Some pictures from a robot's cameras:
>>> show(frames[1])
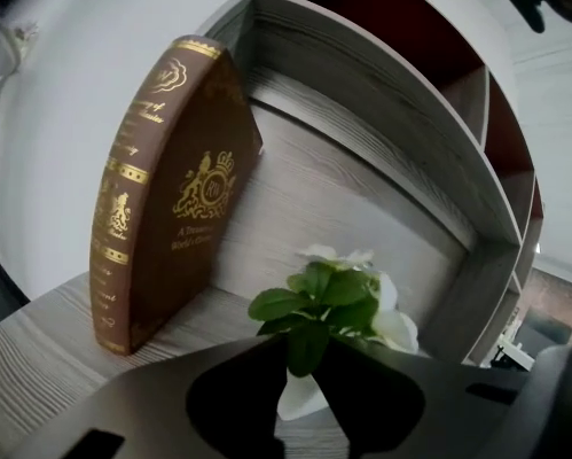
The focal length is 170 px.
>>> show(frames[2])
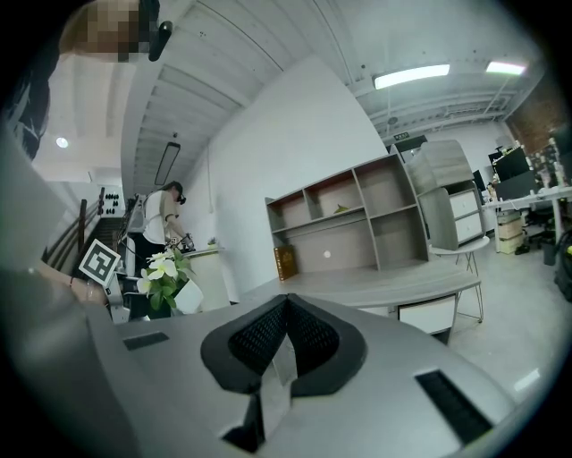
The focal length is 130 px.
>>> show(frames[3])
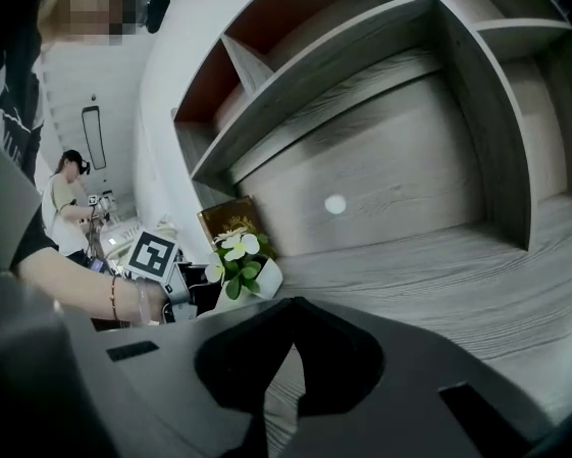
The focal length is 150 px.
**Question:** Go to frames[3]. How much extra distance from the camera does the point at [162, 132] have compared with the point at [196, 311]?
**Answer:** roughly 53.9 centimeters

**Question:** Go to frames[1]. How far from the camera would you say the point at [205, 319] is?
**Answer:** roughly 17.7 centimeters

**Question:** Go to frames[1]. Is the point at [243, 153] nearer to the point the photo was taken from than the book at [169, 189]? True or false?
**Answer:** false

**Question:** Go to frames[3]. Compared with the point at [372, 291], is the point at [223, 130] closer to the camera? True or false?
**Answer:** false

